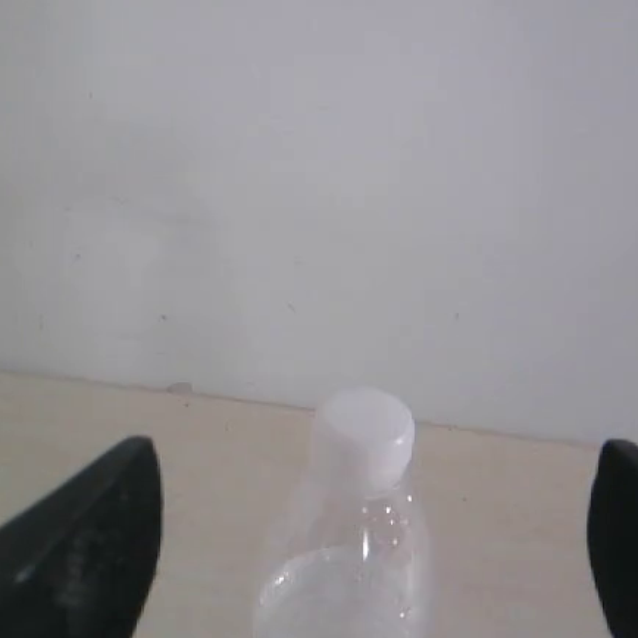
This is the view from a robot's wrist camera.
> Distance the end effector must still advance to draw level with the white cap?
9.6 centimetres
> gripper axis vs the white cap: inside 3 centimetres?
no
